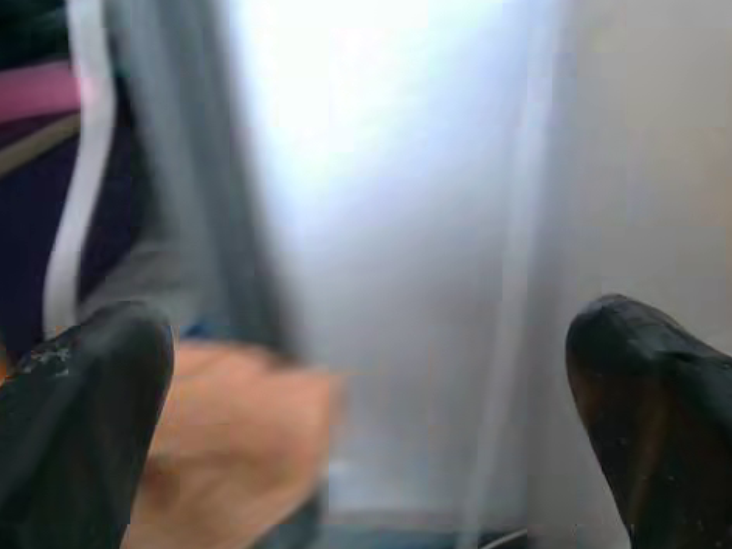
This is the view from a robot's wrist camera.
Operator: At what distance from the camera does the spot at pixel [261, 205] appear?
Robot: 70.9 centimeters.
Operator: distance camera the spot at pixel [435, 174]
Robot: 65.9 centimeters.
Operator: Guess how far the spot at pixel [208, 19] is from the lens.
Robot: 59.3 centimeters.
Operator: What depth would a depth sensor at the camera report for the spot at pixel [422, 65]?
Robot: 60.7 centimeters.
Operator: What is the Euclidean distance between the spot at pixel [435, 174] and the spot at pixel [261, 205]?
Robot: 19.6 centimeters.
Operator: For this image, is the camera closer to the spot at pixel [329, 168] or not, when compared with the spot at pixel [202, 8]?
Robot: No.
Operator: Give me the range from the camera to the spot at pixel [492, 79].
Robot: 60.1 centimeters.
